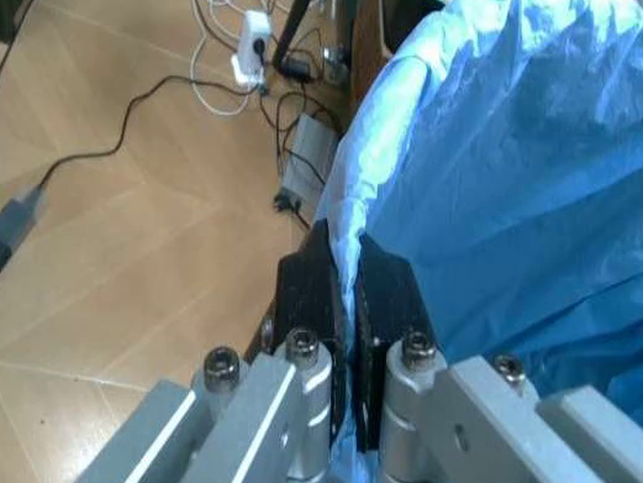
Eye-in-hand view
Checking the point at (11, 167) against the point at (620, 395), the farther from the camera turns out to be the point at (11, 167).
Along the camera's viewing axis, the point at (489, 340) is 10in out.
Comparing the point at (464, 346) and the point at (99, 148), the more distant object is the point at (99, 148).
